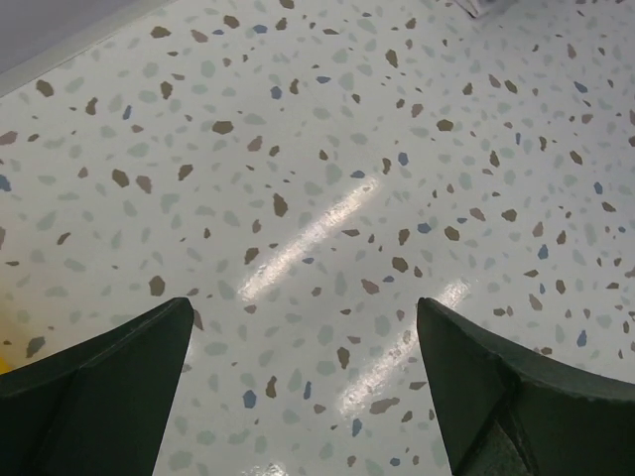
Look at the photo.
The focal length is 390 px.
| point <48, 459> camera distance | 7.0cm |
| depth of point <227, 366> | 35.5cm |
| distance camera to point <285, 296> | 37.8cm |
| point <412, 284> z-depth | 40.3cm |
| point <91, 238> range from camera | 35.8cm |
| point <484, 80> depth estimate | 47.4cm |
